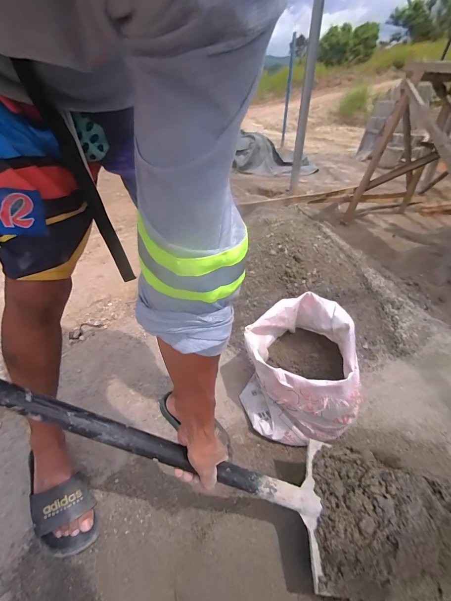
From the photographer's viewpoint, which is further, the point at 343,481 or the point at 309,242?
the point at 309,242

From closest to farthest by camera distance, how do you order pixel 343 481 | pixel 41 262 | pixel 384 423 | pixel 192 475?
pixel 41 262, pixel 192 475, pixel 343 481, pixel 384 423

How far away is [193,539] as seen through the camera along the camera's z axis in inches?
22.68

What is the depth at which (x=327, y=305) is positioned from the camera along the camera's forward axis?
2.627ft

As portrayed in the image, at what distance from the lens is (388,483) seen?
1.683ft

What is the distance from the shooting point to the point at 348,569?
468 millimetres

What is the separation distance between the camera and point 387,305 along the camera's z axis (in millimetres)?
1321

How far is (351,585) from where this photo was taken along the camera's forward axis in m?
0.46

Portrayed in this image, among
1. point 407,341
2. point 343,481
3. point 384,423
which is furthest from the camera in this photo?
point 407,341

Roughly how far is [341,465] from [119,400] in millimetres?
581

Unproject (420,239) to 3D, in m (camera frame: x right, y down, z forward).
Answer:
(1.665, -0.517, 2.411)

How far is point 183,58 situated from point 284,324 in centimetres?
76.1

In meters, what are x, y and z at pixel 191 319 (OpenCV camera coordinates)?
(-0.032, 0.017, 0.266)

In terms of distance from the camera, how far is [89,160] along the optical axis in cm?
44.4

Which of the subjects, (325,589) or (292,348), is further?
(292,348)

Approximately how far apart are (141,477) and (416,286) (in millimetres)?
2170

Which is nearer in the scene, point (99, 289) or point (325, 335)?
point (325, 335)

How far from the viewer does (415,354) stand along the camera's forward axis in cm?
115.6

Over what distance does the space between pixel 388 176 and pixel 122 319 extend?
2447mm

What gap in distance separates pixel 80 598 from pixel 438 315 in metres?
2.00

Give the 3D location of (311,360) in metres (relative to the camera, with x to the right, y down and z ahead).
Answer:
(0.251, 0.174, 0.827)

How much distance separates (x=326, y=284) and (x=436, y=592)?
3.037ft

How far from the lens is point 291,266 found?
1.23 metres
